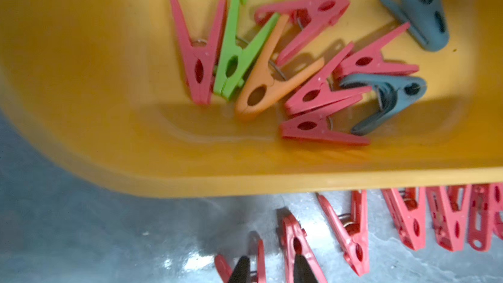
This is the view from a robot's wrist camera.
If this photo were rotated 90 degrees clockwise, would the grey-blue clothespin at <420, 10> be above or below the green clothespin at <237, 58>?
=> below
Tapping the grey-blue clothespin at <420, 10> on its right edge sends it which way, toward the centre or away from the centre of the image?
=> toward the centre
